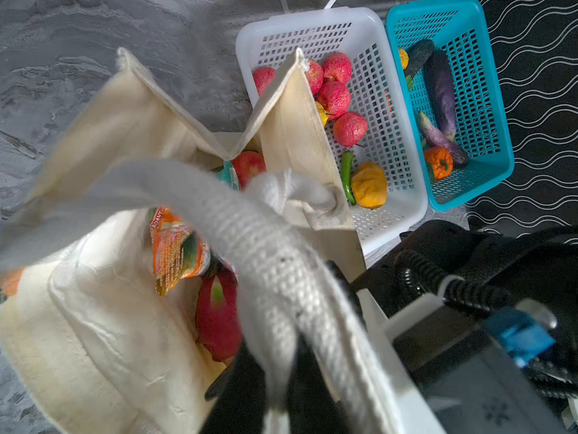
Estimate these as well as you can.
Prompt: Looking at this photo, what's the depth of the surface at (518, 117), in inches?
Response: 21.4 in.

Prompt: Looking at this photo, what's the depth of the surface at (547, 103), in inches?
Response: 19.8 in.

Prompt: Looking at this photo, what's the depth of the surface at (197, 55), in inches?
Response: 16.4 in.

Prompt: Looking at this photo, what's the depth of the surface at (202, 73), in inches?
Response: 16.4 in.

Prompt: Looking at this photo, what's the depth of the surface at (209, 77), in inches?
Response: 16.6 in.

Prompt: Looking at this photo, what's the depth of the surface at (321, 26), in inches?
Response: 14.9 in.

